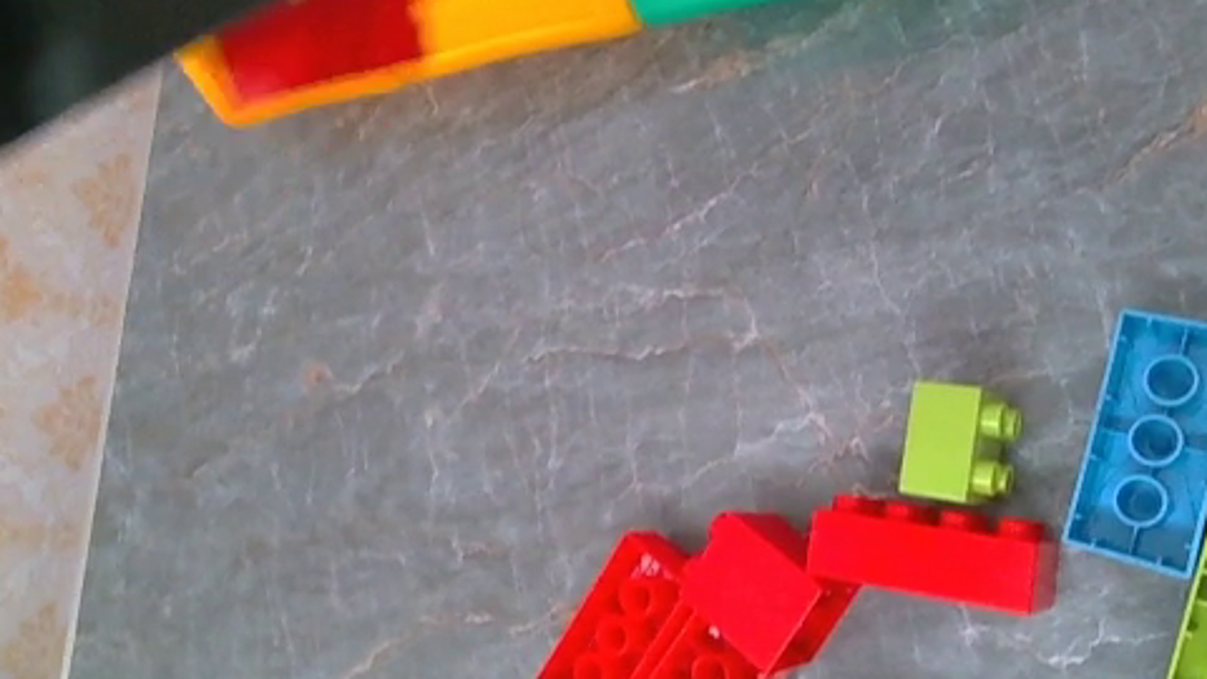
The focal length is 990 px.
[request] How about the chunky red block located at x=901, y=546, does it exceed 0.01 meters across?
[a] No
[b] Yes
[reply] b
[request] I'd like the distance from the camera to the blue lego located at x=1170, y=391.
[a] 0.122 meters
[b] 0.256 meters
[reply] b
[request] The chunky red block located at x=901, y=546: how long?
[a] 0.035 meters
[b] 0.018 meters
[c] 0.067 meters
[reply] c
[request] Looking at this photo, what's the depth of the chunky red block located at x=901, y=546?
[a] 0.271 meters
[b] 0.409 meters
[reply] a
